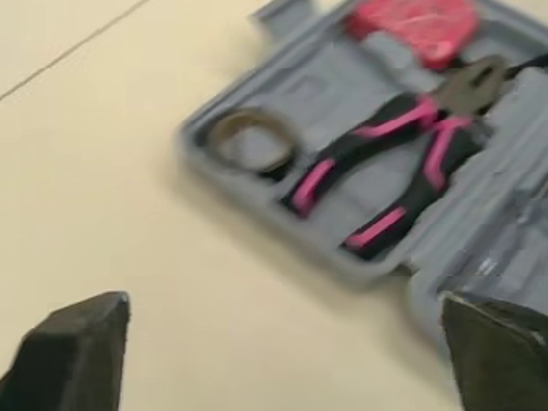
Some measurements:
1. How far back from the lens is the spot at (199,122) (cm)? Digits only.
30.3
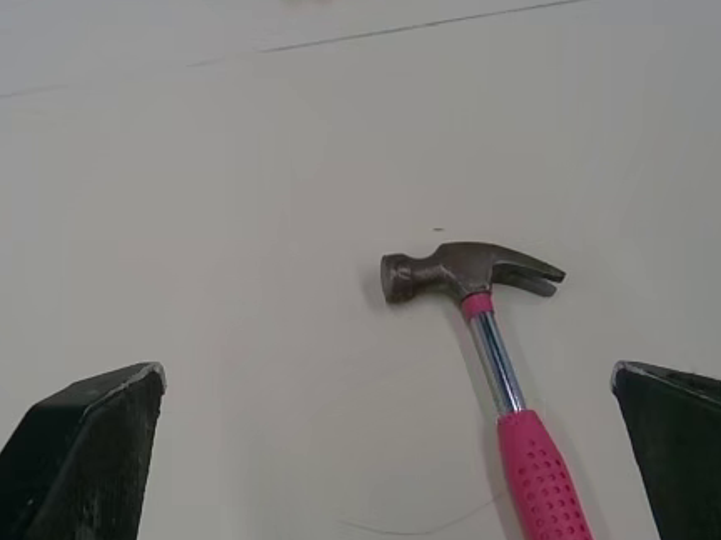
2. How far back from the lens is the spot at (444,62) (cm)? Digits only.
37.2
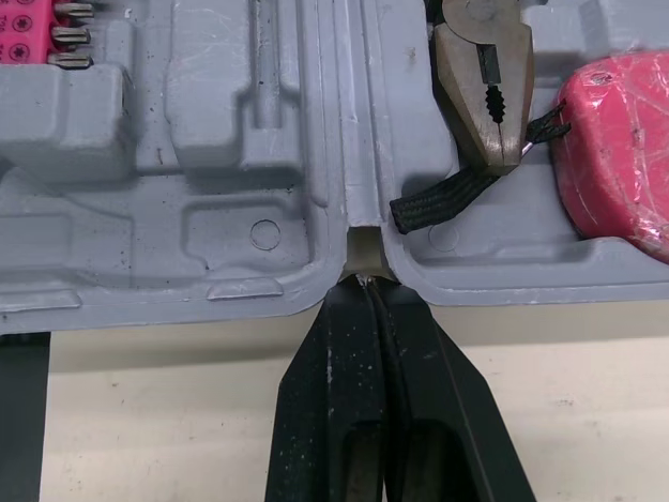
3. How far back from the lens is the spot at (520,211) (cm)? Digits only.
11.3
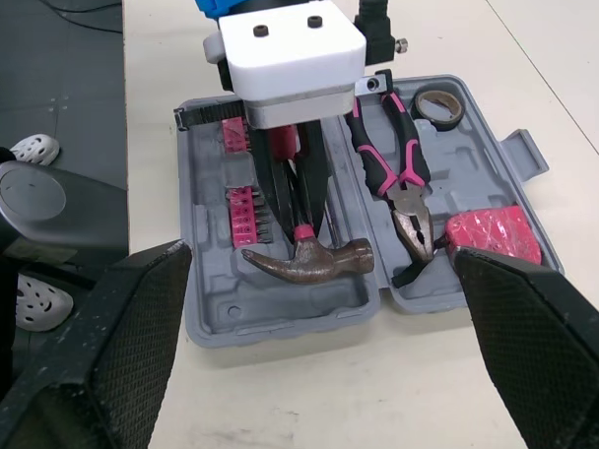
4. How far back from the lens is the spot at (302,261) (cm)? Digits only.
21.5
